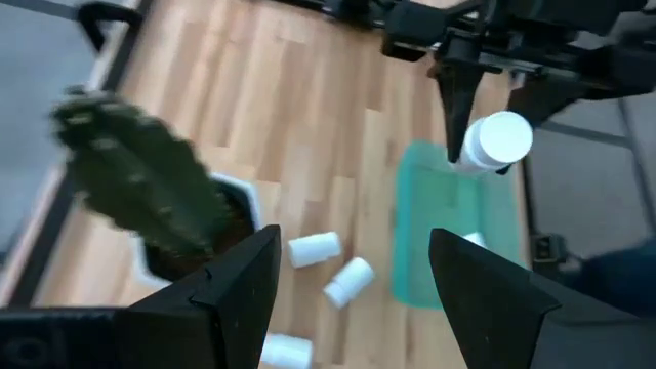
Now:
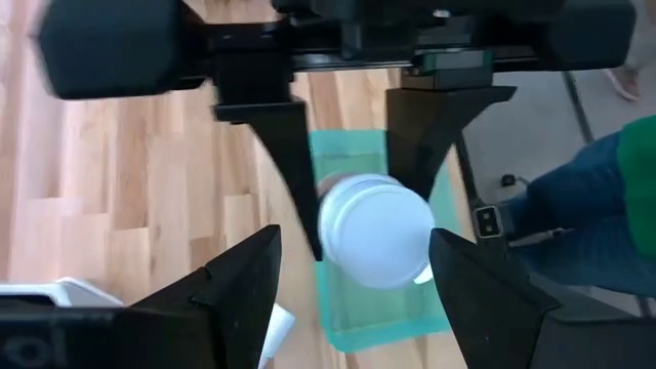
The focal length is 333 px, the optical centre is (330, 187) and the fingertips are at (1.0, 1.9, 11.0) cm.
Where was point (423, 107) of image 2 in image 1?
[535, 94]
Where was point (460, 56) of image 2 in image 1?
[562, 69]
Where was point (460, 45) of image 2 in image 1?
[566, 66]
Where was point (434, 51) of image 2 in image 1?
[548, 66]
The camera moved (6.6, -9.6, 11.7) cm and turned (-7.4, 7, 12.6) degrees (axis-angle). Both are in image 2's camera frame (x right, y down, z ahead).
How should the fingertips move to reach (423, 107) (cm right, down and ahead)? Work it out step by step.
Match in image 1: (535, 94)
Lens distortion: small
Without the rotation = (535, 94) rotated by (7.4, -7, -12.6) degrees = (463, 15)
Shift in y = 15 - 107 = -92 px
Pixels from centre = 15 - 187 = -172 px
Depth = (focal length * move down - pixels from centre * move ahead) / shift = (333 * (-9.6) - (-172) * 11.7) / (-92) = (-3196.8 - (-2012.4)) / (-92) = -1184.4 / (-92) = 12.9 cm
Right of the camera = (x - centre x) * depth / focal length = (423 - 330) * 12.9 / 333 = 3.6 cm
Down from the camera = (y - centre y) * depth / focal length = (107 - 187) * 12.9 / 333 = -3.1 cm
Offset = (right, down, depth) - fingertips = (3.6, -3.1, 12.9) - (1.0, 1.9, 11.0) = (2.6, -5.0, 1.9) cm
Is that point where the fingertips would close? no
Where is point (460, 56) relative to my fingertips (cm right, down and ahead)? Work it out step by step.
Match in image 1: (562, 69)
Lens distortion: small
Without the rotation = (562, 69) rotated by (7.4, -7, -12.6) degrees = (484, -16)
Shift in y = -16 - 56 = -72 px
Pixels from centre = -16 - 187 = -203 px
Depth = (focal length * move down - pixels from centre * move ahead) / shift = (333 * (-9.6) - (-203) * 11.7) / (-72) = (-3196.8 - (-2375.1)) / (-72) = -821.7 / (-72) = 11.4 cm
Right of the camera = (x - centre x) * depth / focal length = (460 - 330) * 11.4 / 333 = 4.5 cm
Down from the camera = (y - centre y) * depth / focal length = (56 - 187) * 11.4 / 333 = -4.5 cm
Offset = (right, down, depth) - fingertips = (4.5, -4.5, 11.4) - (1.0, 1.9, 11.0) = (3.5, -6.4, 0.4) cm
Is that point where the fingertips would close? no
